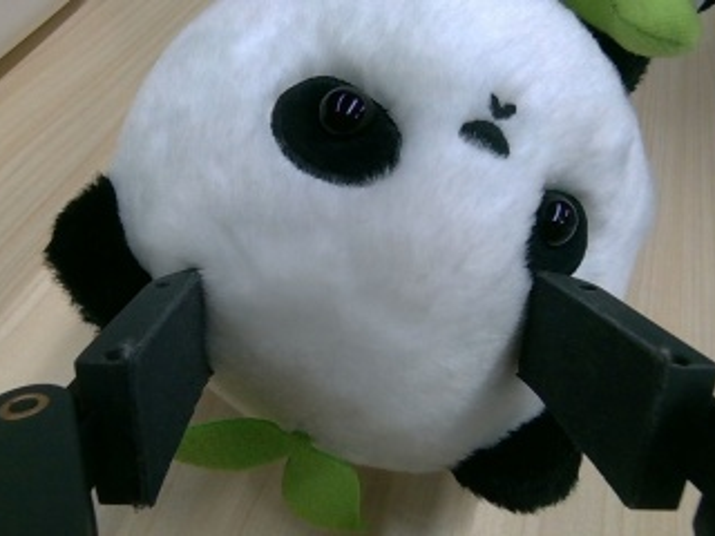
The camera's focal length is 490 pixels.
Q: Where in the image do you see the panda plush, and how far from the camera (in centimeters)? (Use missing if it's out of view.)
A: (376, 278), 8.9cm
